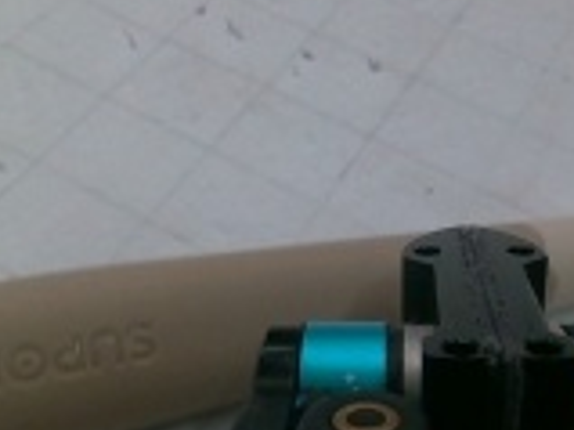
Question: Give the depth of the surface at x=59, y=229 relative to the camera. I need it in centimetres.
Answer: 13.9

Question: What distance is the surface at x=521, y=258 from the camera at, in centimetres?
Answer: 9.1

Question: Depth of the surface at x=518, y=102 from the viewer, in centimetres?
Answer: 16.2

Question: How far is the surface at x=424, y=186 from me, looking through this camera, in centimetres?
Answer: 14.7

Question: Depth of the surface at x=377, y=146 from the viewer, in centimetres?
Answer: 15.3

Question: Estimate how far from the lens the surface at x=561, y=200 is. I need it in centimetres.
Answer: 14.6

Question: depth of the surface at x=496, y=88
I need it in centimetres.
Answer: 16.4

